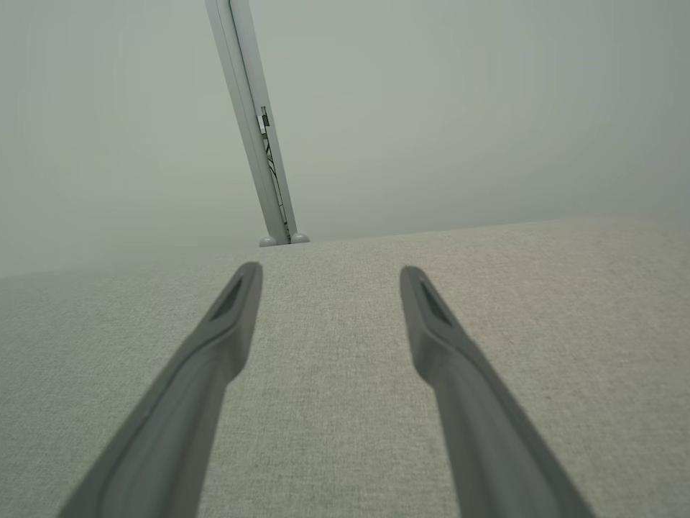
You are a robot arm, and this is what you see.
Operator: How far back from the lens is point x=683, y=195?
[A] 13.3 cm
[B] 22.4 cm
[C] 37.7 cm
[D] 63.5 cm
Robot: [D]
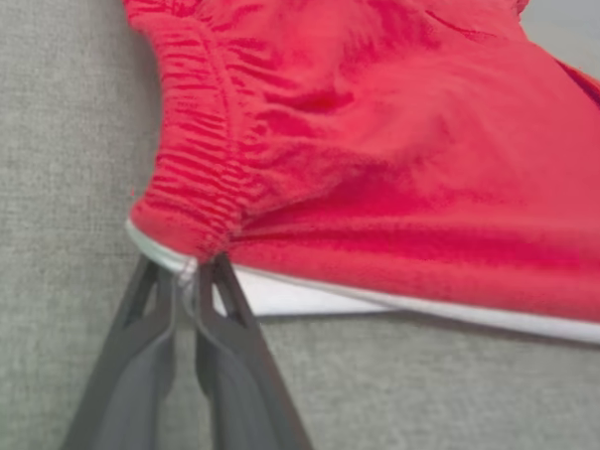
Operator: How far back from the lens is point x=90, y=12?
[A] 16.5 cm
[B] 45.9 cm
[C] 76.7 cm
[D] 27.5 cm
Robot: [A]
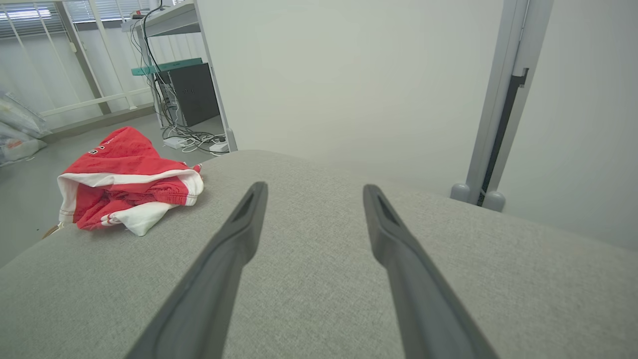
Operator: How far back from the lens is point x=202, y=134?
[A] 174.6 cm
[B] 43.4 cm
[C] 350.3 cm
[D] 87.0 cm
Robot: [A]
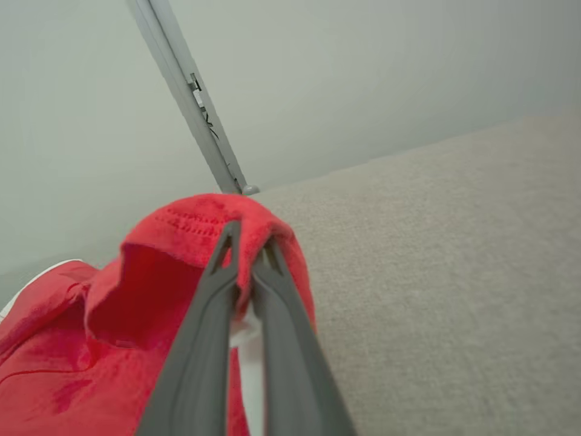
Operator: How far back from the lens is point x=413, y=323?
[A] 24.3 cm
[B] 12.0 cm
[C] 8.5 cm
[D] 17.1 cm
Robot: [D]
